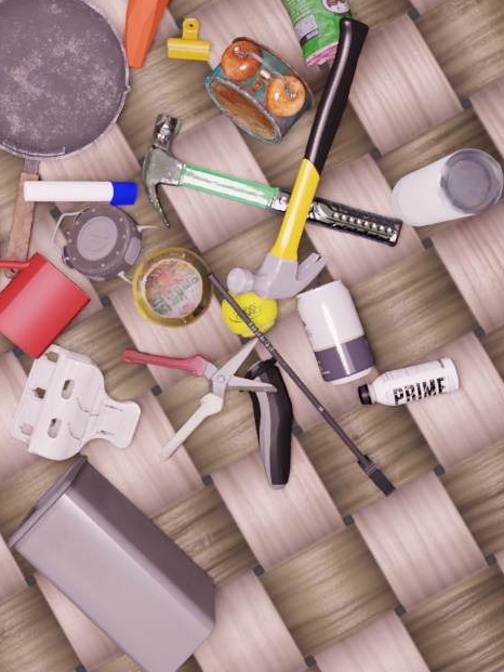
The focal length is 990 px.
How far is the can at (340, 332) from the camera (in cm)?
117.4
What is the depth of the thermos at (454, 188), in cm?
108.9
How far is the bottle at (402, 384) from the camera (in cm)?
118.1
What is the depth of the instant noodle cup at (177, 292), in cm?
116.1
